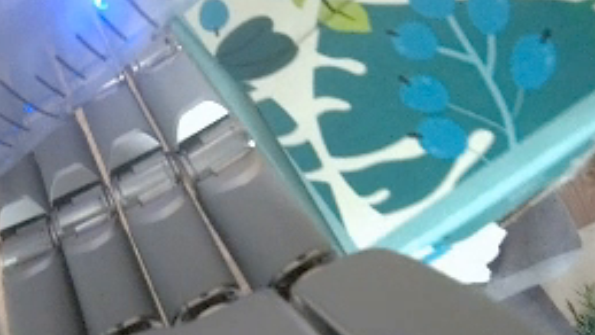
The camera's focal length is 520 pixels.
Question: Need the farther of point (513, 51) and point (561, 292) from the camera.
Answer: Point (561, 292)

Question: From the camera, how far is point (357, 74)?
Answer: 18.7 cm

Question: Along the viewing direction, how far away is point (423, 216)?
Answer: 17.4 cm

Question: Quick check: how far is point (400, 145) from point (513, 51)?
Answer: 3.9 cm

Question: In this image, is point (311, 51) over 9.3 cm away from the camera? Reply YES or NO.
Answer: YES

Question: So how far away from us is point (297, 180) in this picture?
Answer: 18.1 cm

